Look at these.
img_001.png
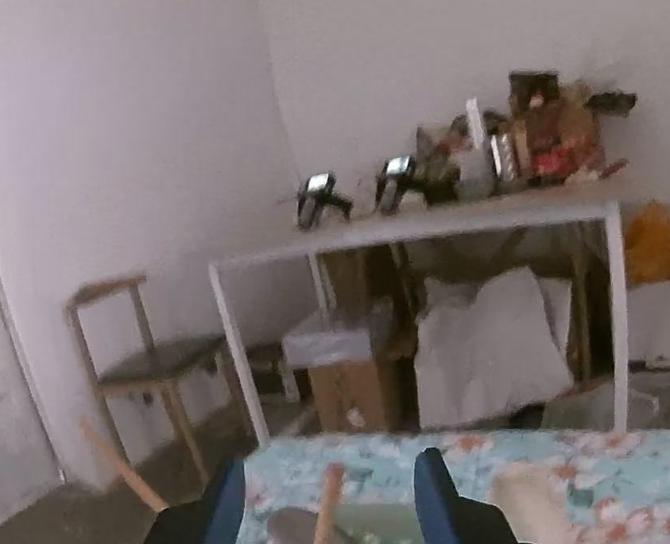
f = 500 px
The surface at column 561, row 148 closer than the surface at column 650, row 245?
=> Yes.
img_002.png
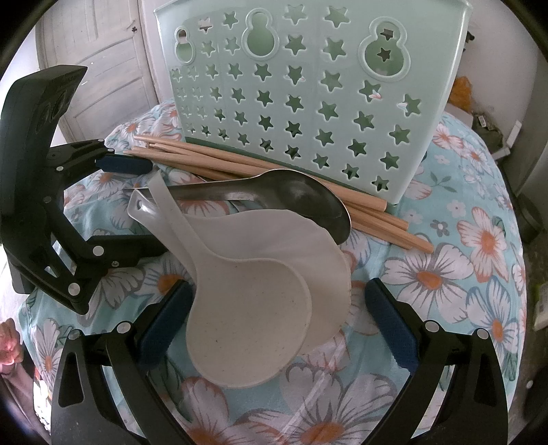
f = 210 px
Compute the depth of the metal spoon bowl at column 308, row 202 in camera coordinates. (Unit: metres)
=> 0.13 metres.
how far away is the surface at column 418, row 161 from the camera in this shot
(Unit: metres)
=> 0.11 metres.
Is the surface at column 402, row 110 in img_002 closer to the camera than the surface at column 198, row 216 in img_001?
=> Yes.
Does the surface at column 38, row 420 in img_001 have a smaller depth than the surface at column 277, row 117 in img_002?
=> No.
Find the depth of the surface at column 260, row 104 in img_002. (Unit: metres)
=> 0.13 metres.
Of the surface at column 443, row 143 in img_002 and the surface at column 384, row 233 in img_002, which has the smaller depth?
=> The surface at column 384, row 233 in img_002.
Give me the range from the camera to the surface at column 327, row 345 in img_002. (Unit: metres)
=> 0.11 metres.
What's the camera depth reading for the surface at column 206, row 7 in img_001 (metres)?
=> 2.36 metres.
